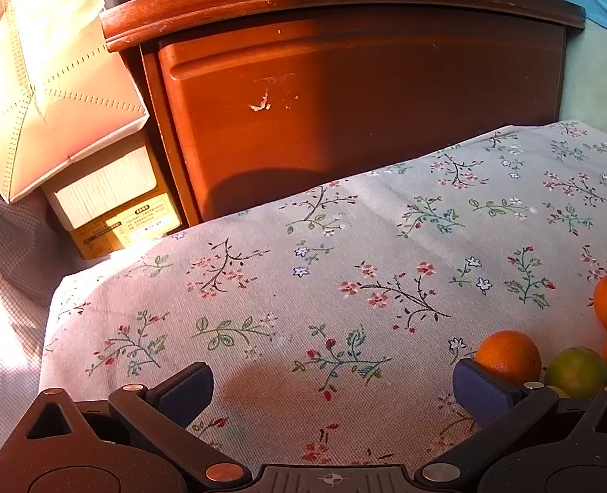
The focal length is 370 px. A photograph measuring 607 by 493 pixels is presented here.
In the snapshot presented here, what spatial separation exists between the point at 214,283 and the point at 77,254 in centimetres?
28.5

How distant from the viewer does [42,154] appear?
10.43 inches

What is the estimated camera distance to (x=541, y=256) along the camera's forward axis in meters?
0.196

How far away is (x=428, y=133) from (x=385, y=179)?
0.081 metres

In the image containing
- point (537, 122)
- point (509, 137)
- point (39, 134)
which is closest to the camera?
point (39, 134)

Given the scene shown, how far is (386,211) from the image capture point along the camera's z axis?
0.253 metres

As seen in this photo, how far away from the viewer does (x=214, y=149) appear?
0.260 metres

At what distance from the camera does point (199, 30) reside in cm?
20.9

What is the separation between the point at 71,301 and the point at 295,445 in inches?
7.24

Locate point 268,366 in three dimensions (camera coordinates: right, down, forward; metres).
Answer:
(-0.017, 0.055, 0.164)

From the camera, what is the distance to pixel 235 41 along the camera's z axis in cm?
22.2

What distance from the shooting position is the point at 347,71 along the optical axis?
0.858ft

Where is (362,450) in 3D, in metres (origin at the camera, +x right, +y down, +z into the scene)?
(0.022, 0.077, 0.125)

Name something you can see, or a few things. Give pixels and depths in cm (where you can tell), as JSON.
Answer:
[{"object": "carton", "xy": [110, 195], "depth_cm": 35.5}, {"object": "paper bag", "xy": [36, 72]}, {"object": "wooden cabinet", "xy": [358, 97], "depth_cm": 27.6}]

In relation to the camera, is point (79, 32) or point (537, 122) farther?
point (537, 122)

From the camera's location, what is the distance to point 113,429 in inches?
3.14

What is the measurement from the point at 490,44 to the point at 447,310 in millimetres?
276

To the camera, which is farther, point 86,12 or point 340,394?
point 86,12
